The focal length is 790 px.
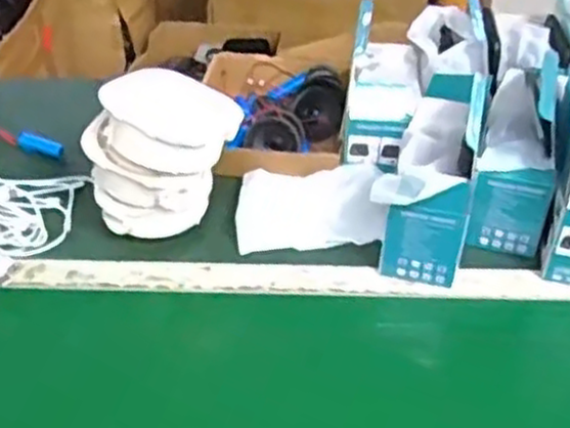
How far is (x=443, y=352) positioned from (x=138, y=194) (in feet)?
1.317

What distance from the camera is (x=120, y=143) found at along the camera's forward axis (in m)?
0.846

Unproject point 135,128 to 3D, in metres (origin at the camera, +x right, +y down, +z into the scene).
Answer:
(-0.157, -0.090, 0.823)

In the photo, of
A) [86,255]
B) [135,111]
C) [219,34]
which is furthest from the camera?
[219,34]

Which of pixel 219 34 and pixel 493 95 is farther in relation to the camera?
pixel 219 34

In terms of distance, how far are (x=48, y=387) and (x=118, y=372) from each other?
0.088m

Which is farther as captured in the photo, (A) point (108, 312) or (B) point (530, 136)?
(A) point (108, 312)

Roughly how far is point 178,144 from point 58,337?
13.00 inches

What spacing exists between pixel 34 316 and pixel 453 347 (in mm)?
516

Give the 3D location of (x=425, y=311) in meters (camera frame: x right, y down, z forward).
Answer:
(0.172, 0.120, 0.978)

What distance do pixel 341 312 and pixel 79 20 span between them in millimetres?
1174

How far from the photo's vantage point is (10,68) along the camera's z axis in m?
1.517

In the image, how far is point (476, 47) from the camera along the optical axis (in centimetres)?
96.6

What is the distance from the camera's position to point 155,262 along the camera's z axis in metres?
0.924

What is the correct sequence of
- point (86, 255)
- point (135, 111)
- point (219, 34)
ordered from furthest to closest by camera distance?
point (219, 34)
point (86, 255)
point (135, 111)

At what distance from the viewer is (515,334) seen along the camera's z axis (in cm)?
94.8

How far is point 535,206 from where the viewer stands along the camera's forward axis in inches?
35.23

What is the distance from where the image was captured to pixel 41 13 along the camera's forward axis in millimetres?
1616

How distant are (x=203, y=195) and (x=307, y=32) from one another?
3.977 feet

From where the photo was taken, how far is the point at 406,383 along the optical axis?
91.7cm

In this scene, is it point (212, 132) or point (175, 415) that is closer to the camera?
point (212, 132)

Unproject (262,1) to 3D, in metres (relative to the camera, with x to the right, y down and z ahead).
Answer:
(-0.058, -0.543, 2.017)

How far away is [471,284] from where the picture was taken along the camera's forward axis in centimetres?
91.5
